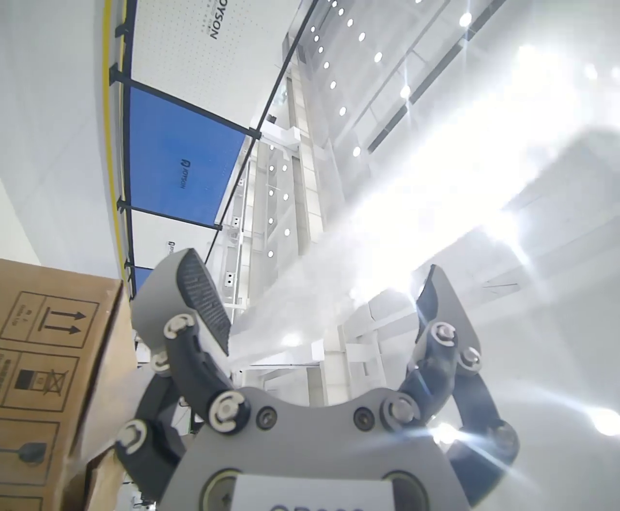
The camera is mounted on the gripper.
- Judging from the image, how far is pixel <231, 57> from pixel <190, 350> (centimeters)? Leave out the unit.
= 230
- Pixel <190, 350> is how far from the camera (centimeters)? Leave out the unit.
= 7
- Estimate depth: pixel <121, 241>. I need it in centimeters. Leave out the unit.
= 314
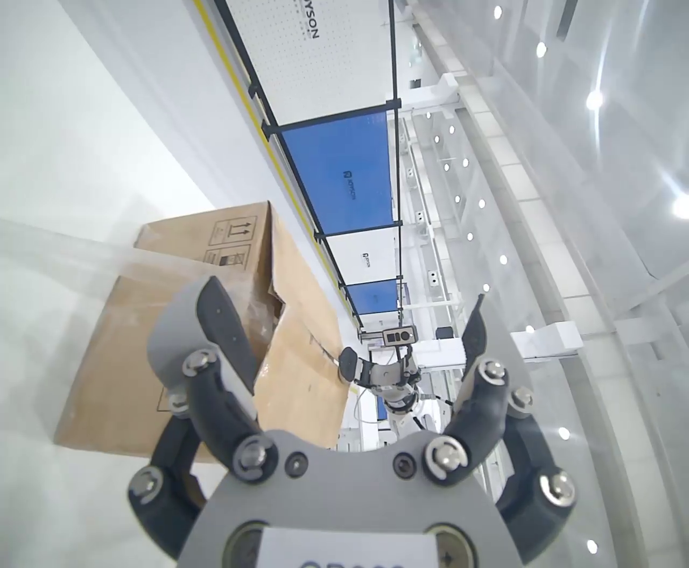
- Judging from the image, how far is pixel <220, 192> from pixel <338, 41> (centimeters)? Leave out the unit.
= 137
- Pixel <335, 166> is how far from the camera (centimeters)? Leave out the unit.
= 265
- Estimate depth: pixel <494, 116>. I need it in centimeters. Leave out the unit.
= 571
